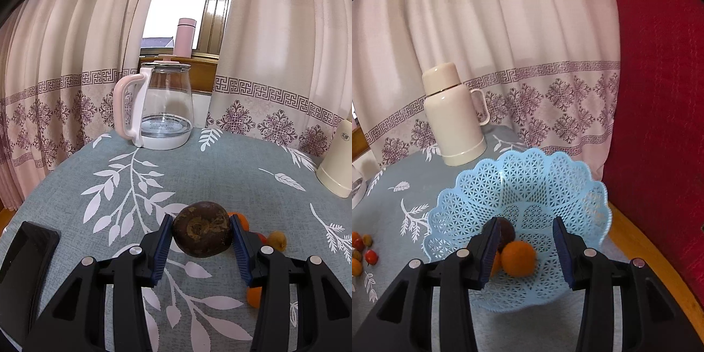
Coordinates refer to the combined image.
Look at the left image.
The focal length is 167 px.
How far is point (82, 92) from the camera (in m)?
0.428
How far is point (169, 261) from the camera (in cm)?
15.8
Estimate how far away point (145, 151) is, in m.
0.335
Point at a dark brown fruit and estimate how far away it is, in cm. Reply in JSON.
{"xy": [202, 229], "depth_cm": 10.5}
